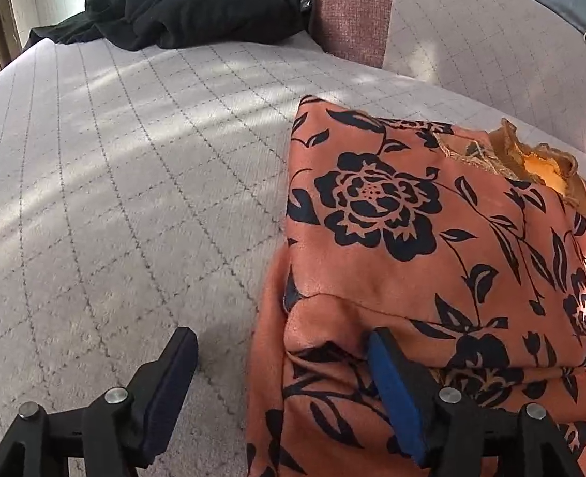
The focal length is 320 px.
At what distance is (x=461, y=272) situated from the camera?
0.135m

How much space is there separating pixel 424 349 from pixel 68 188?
0.721 feet

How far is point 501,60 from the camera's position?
0.345 metres

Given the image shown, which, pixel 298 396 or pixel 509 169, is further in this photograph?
pixel 509 169

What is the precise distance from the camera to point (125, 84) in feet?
0.833

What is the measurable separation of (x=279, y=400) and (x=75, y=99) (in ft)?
1.045

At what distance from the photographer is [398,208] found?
0.154 meters

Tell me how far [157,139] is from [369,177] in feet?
0.485

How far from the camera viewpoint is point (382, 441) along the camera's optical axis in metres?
0.090

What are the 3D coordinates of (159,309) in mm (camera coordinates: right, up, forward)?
(-59, -31, 130)

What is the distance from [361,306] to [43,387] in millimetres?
142

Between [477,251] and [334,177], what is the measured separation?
0.086m

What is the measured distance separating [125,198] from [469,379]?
0.203m

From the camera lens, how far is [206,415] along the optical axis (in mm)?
106

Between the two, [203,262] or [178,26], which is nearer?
[203,262]

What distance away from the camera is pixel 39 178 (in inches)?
6.72

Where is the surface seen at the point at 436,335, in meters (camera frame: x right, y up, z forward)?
(0.058, -0.039, 0.115)

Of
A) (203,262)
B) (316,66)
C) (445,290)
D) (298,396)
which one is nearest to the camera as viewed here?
(298,396)

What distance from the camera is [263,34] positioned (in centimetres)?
31.5

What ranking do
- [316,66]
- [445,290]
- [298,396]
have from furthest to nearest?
[316,66] → [445,290] → [298,396]

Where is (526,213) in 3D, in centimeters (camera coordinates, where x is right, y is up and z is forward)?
(16.4, 1.9, 17.9)

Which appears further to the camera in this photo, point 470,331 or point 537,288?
point 537,288

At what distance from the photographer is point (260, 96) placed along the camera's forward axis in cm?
25.8
